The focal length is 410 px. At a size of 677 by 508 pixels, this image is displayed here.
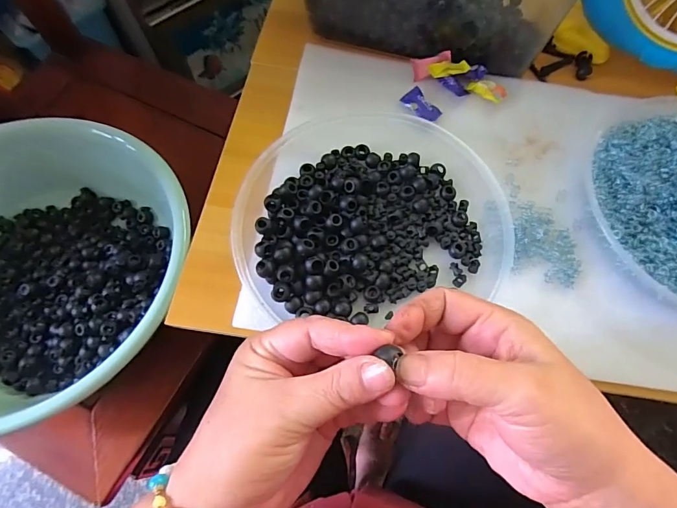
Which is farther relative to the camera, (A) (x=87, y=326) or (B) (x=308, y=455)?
(A) (x=87, y=326)

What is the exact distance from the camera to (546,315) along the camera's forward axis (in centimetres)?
35.0

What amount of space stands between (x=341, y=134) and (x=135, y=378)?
331 millimetres

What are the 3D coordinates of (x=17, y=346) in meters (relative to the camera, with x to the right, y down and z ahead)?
(-0.321, 0.094, 0.450)

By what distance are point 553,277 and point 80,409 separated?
47.7cm

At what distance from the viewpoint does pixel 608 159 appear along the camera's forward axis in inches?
15.12

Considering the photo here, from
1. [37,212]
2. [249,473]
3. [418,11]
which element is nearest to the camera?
[249,473]

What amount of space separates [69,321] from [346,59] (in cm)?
40.9

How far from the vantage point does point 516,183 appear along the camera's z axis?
40.2 cm

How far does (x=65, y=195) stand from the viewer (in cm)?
53.7

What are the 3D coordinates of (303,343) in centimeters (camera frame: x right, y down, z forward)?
(-1.7, 4.7, 21.7)

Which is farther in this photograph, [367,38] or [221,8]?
[221,8]

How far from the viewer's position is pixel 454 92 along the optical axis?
17.77 inches

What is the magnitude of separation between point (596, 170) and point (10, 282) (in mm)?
629

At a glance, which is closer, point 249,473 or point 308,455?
point 249,473

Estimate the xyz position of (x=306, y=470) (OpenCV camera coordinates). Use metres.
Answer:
(-0.017, 0.119, 0.228)

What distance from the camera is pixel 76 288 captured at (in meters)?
0.461

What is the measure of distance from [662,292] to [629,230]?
6.3 cm

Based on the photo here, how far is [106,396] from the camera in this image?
447 mm

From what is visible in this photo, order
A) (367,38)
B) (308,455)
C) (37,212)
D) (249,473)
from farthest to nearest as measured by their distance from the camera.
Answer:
(37,212)
(367,38)
(308,455)
(249,473)

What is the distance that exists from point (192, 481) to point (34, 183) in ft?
1.581

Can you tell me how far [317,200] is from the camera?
376mm

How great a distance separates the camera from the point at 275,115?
0.477 meters
